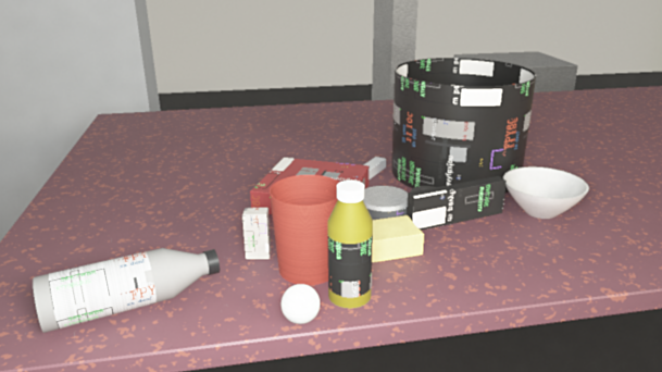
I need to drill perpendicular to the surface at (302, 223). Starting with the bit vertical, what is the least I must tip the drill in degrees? 87
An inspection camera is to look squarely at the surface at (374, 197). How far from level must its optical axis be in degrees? 90
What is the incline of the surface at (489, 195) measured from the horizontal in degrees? 90
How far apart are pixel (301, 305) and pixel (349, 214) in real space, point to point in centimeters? 10.9
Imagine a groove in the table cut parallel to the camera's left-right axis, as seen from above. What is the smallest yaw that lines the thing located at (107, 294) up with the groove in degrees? 26
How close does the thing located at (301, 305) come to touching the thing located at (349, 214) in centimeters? 2.6
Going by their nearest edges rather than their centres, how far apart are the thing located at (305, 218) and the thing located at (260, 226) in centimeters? 1.6
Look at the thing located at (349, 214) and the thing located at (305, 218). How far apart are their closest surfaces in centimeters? 0.9
